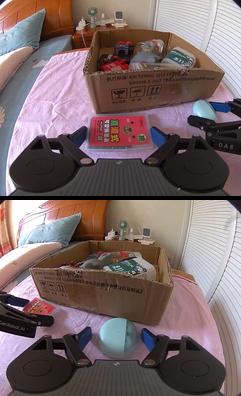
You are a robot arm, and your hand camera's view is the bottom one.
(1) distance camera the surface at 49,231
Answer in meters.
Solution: 0.761m
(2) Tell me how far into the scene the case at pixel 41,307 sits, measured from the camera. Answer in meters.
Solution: 0.178m
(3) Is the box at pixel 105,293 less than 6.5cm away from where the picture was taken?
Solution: nope
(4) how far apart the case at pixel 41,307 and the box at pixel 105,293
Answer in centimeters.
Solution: 13.6cm
